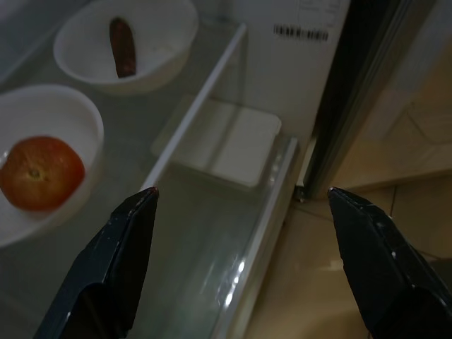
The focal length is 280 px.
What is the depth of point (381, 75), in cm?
36.1
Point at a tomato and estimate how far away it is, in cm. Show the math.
Position in the image: (41, 172)
Endpoints: (12, 147), (65, 199)
Span in pixels = √((65 − 12)² + (199 − 147)²) = 74 px
Physical span ≈ 5.3 cm
Depth = focal length × physical span / span in pixels = 280 × 5.3 / 74 = 20.1 cm
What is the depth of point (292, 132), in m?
0.489
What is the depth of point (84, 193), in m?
0.204
